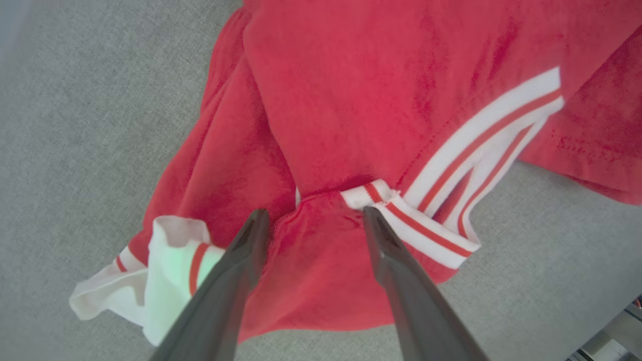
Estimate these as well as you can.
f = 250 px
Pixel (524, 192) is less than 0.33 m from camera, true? yes
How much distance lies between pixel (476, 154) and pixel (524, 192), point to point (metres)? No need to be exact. 0.06
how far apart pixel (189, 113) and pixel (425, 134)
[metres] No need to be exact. 0.13
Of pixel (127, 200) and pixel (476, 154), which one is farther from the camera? pixel (127, 200)
